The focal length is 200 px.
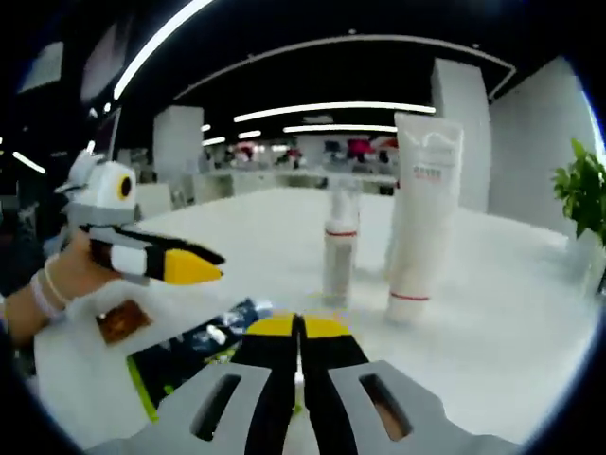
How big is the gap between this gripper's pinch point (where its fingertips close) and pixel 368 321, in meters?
0.079

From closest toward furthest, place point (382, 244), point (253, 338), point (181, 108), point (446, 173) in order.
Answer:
1. point (253, 338)
2. point (446, 173)
3. point (382, 244)
4. point (181, 108)

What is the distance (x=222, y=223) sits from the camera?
19.26 inches

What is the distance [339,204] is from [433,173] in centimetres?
8.5

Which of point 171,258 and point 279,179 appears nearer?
point 171,258

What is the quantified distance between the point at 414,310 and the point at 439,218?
89 mm

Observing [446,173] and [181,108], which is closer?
[446,173]

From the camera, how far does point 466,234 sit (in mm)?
415

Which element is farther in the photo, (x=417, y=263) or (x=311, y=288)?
(x=311, y=288)

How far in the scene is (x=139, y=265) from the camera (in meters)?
0.119

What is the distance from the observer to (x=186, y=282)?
5.53 inches

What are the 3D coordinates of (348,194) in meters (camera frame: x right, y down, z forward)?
(0.042, -0.031, 0.175)

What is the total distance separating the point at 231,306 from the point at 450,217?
0.731ft

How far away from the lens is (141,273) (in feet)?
0.395

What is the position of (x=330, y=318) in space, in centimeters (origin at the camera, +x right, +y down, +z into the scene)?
(2.8, 8.7, 18.2)

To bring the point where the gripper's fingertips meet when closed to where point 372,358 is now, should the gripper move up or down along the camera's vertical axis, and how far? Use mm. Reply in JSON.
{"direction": "down", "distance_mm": 49}

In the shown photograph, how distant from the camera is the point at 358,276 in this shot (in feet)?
0.841

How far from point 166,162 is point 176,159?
0.245 metres

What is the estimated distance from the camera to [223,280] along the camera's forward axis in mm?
240

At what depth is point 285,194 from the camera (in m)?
0.940

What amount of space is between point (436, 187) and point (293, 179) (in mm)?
2903

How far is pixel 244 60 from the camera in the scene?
2.260 metres

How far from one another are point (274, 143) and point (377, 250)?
4.546 metres

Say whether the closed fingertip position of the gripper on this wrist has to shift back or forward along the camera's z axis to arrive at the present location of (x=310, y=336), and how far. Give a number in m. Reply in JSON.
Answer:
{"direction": "back", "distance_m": 0.048}

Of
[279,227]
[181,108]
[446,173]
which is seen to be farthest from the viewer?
[181,108]

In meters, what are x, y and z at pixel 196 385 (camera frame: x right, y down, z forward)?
(-0.034, 0.051, 0.044)

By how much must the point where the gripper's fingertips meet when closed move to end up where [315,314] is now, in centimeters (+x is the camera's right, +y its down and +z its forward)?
(0.2, 2.9, 6.0)
